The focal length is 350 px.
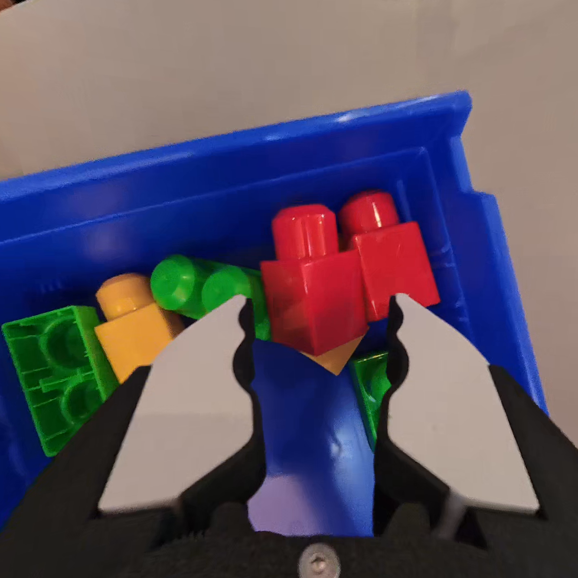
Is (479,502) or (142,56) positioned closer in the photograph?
(479,502)

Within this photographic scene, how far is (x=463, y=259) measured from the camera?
5.19 inches

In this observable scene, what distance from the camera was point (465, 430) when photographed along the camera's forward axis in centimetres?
6.7

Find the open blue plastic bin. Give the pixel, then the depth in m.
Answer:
[187,177], 0.124 m

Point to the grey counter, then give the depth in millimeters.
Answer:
(178, 42), 221 millimeters

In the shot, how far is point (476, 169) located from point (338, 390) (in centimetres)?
16.6

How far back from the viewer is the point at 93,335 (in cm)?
17.6

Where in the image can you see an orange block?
(334, 360)

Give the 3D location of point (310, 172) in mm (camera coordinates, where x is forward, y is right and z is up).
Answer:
(140, 9, 44)

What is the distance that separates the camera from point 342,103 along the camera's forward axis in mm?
221

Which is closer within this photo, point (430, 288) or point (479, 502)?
point (479, 502)

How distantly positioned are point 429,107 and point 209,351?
104mm

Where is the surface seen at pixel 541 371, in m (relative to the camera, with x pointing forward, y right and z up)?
(0.214, 0.170, -0.055)

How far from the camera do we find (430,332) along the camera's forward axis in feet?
0.324

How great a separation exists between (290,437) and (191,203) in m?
0.144

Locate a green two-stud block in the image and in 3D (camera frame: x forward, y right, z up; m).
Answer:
(201,288), at (0.172, -0.040, 0.000)

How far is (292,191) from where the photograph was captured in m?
0.153

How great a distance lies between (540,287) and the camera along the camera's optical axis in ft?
0.713

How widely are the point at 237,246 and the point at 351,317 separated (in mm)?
90

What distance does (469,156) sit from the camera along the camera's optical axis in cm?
22.1
